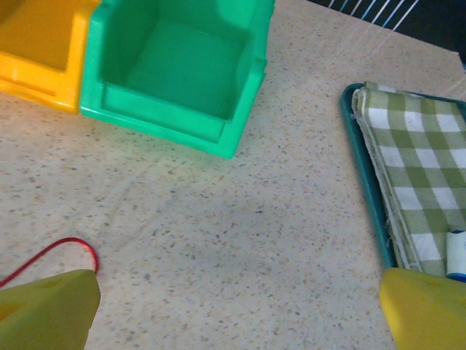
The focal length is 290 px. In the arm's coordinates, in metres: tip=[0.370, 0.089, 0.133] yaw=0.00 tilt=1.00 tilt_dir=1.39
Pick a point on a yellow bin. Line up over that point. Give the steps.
Yellow bin: pixel (42, 32)
Spot straight below the gripper: (193, 312)
Offset right in the image ≈ -0.159 m
Offset up in the image ≈ 0.236 m
Image right, in the arm's axes = (cos(yaw), sin(yaw)) = (cos(0.00), sin(0.00)) = (1.000, 0.000)
Image up, in the arm's axes = (-sin(yaw), cos(yaw)) = (0.000, 1.000)
Move = offset right × image right + offset up × image up = -0.159 × (1.000, 0.000) + 0.236 × (0.000, 1.000) = (-0.159, 0.236) m
New position = tip + move = (0.370, 0.089) + (-0.159, 0.236) = (0.211, 0.325) m
Distance to move = √((-0.159)² + 0.236²) = 0.285 m
Lined up already (within 0.02 m)? 0.285 ≥ 0.02, so no
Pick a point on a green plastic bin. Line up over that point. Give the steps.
Green plastic bin: pixel (173, 69)
Spot straight below the gripper: (193, 312)
Offset right in the image ≈ -0.035 m
Offset up in the image ≈ 0.221 m
Image right, in the arm's axes = (cos(yaw), sin(yaw)) = (cos(0.00), sin(0.00)) = (1.000, 0.000)
Image up, in the arm's axes = (-sin(yaw), cos(yaw)) = (0.000, 1.000)
Move = offset right × image right + offset up × image up = -0.035 × (1.000, 0.000) + 0.221 × (0.000, 1.000) = (-0.035, 0.221) m
New position = tip + move = (0.370, 0.089) + (-0.035, 0.221) = (0.335, 0.310) m
Distance to move = √((-0.035)² + 0.221²) = 0.224 m
Lined up already (within 0.02 m)? 0.224 ≥ 0.02, so no
